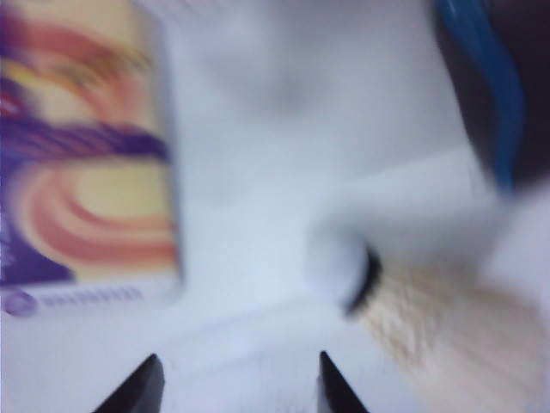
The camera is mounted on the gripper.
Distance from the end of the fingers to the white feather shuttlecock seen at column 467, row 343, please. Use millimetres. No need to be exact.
154
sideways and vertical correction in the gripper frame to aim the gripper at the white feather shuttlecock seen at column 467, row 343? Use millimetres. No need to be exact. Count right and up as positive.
[104, -85]
